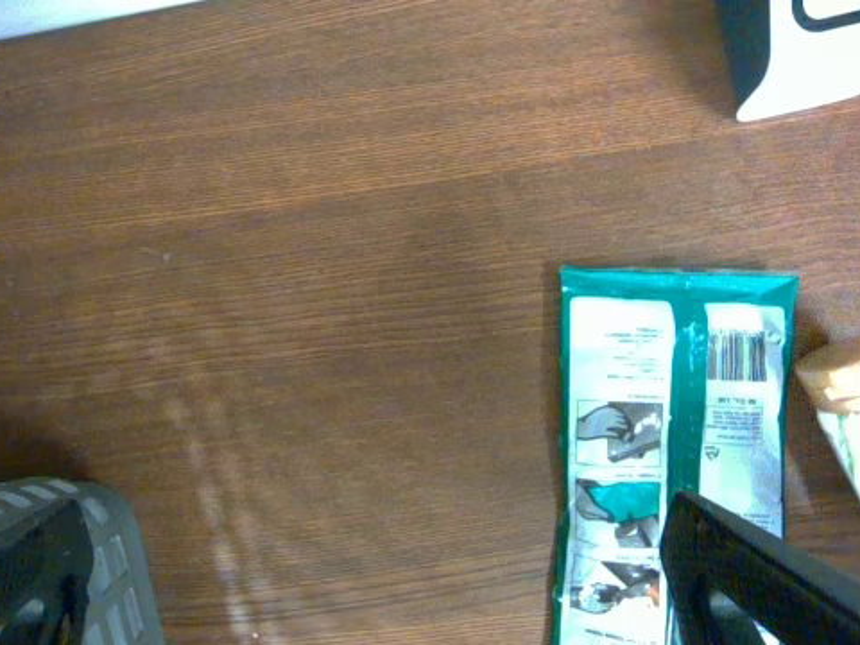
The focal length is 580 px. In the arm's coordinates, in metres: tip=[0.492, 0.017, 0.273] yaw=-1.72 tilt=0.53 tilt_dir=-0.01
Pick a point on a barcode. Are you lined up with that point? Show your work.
Barcode: pixel (733, 346)
Where the gripper would land: (411, 404)
Gap right in the picture ≈ 0.192 m
Gap up in the picture ≈ 0.039 m
Picture right, in the arm's axes = (cos(yaw), sin(yaw)) = (cos(-1.72), sin(-1.72)) = (-0.149, -0.989)
Picture up, in the arm's axes = (-sin(yaw), cos(yaw)) = (0.989, -0.149)
Move = gap right · picture right + gap up · picture up = 0.192 · (-0.149, -0.989) + 0.039 · (0.989, -0.149) = (0.010, -0.196) m
New position = tip + move = (0.492, 0.017) + (0.010, -0.196) = (0.502, -0.179) m
Length of the move = √(0.010² + (-0.196)²) = 0.196 m
Lined up (within 0.02 m)? 0.196 ≥ 0.02, so no
